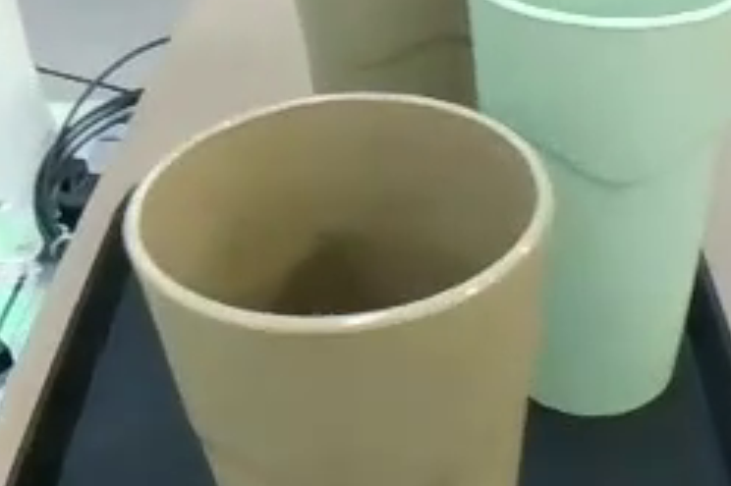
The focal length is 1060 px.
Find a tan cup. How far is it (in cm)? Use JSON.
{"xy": [337, 251], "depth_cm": 26.9}
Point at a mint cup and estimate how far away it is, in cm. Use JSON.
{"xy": [605, 25], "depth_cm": 27.4}
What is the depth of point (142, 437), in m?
0.39
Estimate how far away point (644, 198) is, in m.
0.31
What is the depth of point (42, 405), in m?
0.38
